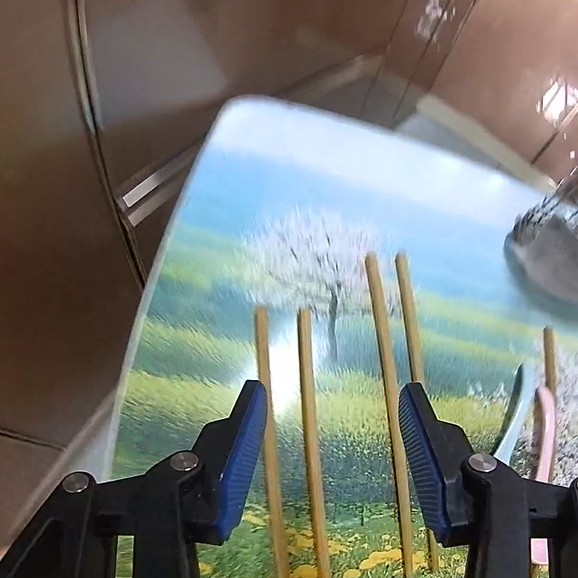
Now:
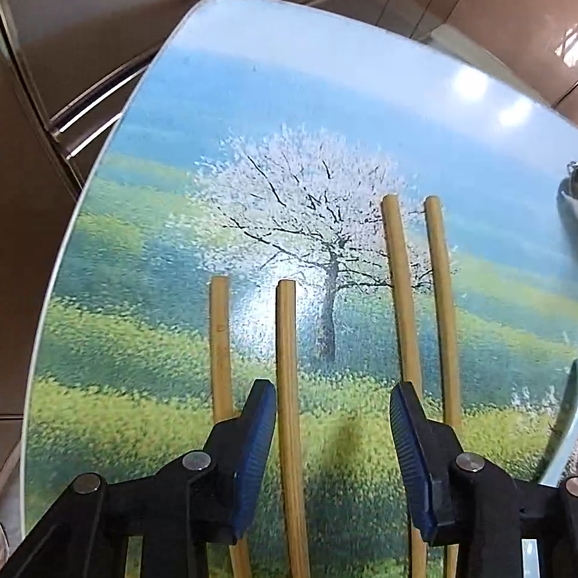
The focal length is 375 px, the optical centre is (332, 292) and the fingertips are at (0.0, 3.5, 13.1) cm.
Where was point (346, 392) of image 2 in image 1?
[345, 380]
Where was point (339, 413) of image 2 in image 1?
[340, 393]
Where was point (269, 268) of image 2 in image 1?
[292, 301]
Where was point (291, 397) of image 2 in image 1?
[309, 383]
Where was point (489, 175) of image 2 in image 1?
[446, 233]
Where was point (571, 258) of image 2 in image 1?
[517, 290]
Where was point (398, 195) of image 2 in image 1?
[376, 253]
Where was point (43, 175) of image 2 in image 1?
[109, 233]
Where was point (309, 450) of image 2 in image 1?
[321, 418]
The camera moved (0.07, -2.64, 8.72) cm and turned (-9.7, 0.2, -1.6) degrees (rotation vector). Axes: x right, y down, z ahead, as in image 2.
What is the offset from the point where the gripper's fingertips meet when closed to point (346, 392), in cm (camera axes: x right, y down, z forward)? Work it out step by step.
Match in image 1: (345, 380)
Lens distortion: small
With the camera's turn undone = (345, 380) rotated by (9.7, -0.2, 1.6) degrees = (342, 315)
Shift in y = 315 − 392 = -77 px
Pixels from centre = 315 − 292 = 23 px
Depth = (focal length × move down − pixels from centre × move ahead) / shift = (375 × (-2.64) − 23 × 8.72) / (-77) = (-990 − 200.56) / (-77) = -1190.56 / (-77) = 15.5 cm
Right of the camera = (x − centre x) × depth / focal length = (346 − 332) × 15.5 / 375 = 0.6 cm
Down from the camera = (y − centre y) × depth / focal length = (392 − 292) × 15.5 / 375 = 4.1 cm
From the fingertips = (right, down, depth) − fingertips = (0.6, 4.1, 15.5) − (0.0, 3.5, 13.1) = (0.6, 0.6, 2.4) cm
Between the fingers? no
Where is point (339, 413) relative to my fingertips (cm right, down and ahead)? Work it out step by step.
Match in image 1: (340, 393)
Lens distortion: small
With the camera's turn undone = (340, 393) rotated by (9.7, -0.2, 1.6) degrees = (337, 327)
Shift in y = 327 − 413 = -86 px
Pixels from centre = 327 − 292 = 35 px
Depth = (focal length × move down − pixels from centre × move ahead) / shift = (375 × (-2.64) − 35 × 8.72) / (-86) = (-990 − 305.2) / (-86) = -1295.2 / (-86) = 15.1 cm
Right of the camera ≈ 0.3 cm
Down from the camera ≈ 5.1 cm
From the fingertips = (right, down, depth) − fingertips = (0.3, 5.1, 15.1) − (0.0, 3.5, 13.1) = (0.3, 1.6, 2.0) cm
Between the fingers? no
